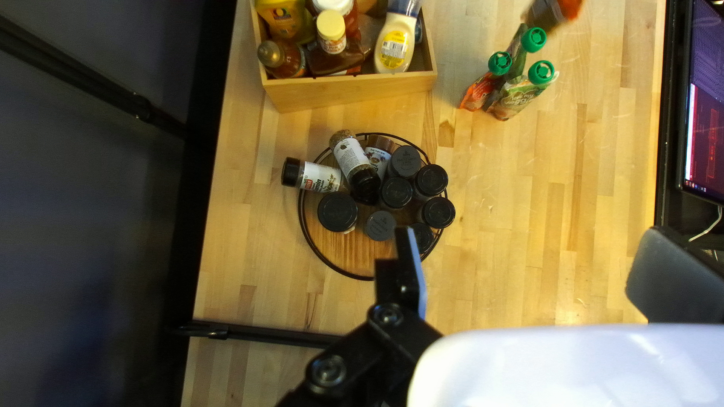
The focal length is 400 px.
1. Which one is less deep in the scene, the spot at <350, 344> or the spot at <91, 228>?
spot at <350, 344>
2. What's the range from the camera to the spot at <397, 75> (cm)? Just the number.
61.7
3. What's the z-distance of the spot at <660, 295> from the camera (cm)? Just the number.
13.5
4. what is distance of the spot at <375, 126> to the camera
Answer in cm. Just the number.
69.3
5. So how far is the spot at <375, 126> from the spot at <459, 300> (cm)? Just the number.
33.2
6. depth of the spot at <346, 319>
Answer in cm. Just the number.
66.9
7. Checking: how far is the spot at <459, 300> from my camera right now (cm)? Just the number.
66.9
